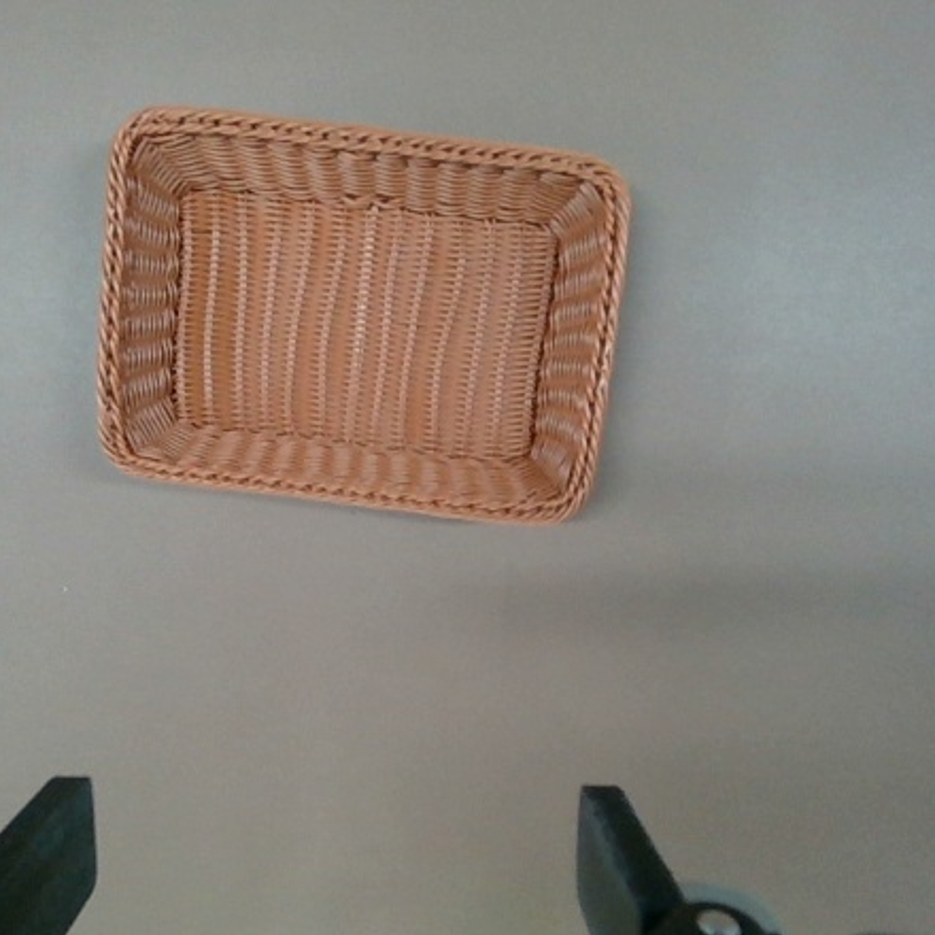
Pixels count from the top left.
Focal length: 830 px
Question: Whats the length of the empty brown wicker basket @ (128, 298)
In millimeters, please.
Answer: 344

